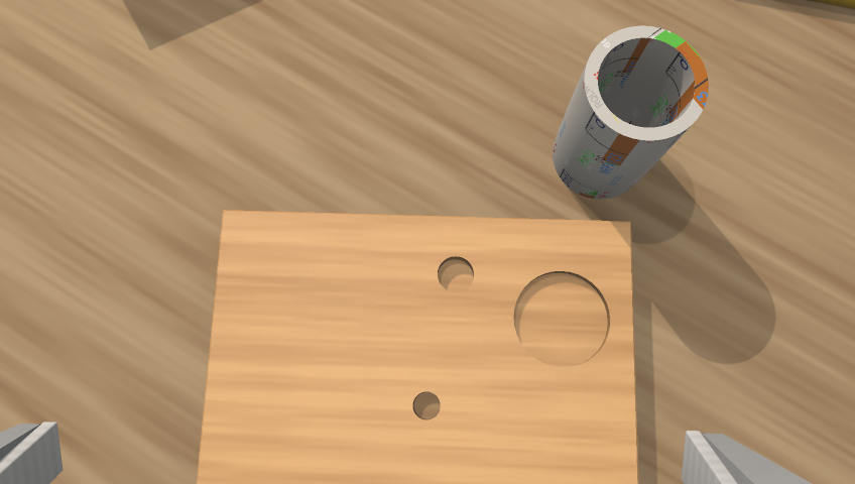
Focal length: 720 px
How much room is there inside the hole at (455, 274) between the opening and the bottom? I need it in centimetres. 0.5
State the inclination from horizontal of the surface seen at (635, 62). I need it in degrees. 90
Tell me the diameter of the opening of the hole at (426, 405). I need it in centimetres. 0.8
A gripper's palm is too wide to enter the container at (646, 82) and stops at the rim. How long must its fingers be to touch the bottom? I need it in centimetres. 5.0
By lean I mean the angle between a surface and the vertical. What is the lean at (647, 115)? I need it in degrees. 1
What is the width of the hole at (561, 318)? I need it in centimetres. 2.8
